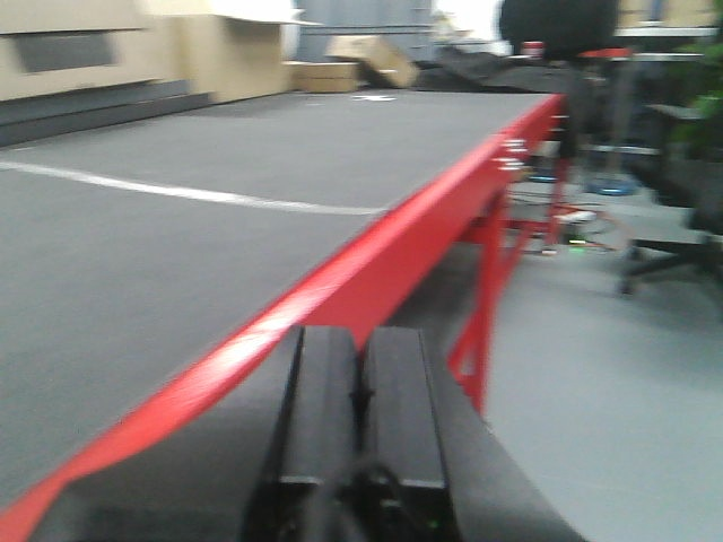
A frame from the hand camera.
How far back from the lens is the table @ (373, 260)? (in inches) 21.1 in.
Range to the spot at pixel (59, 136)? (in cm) 109.0 cm.
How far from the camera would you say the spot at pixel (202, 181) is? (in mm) 809 mm.
